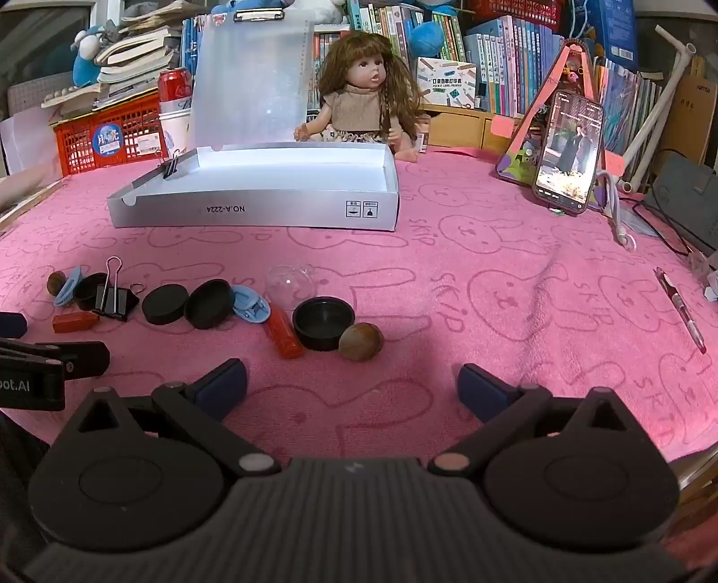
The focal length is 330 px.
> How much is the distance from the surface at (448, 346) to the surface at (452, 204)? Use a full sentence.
Measured point to point, the surface at (448, 346) and the surface at (452, 204) are 0.229 metres apart.
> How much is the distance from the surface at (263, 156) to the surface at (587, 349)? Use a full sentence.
Measured point to point, the surface at (263, 156) and the surface at (587, 349) are 0.470 metres apart.
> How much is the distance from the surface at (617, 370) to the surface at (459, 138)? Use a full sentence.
Measured point to point, the surface at (617, 370) and the surface at (459, 138) are 0.561 metres apart.
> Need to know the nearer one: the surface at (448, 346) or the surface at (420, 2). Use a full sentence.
The nearer to the camera, of the surface at (448, 346) and the surface at (420, 2), is the surface at (448, 346).
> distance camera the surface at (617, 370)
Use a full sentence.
The distance from the camera to the surface at (617, 370) is 0.158 metres.
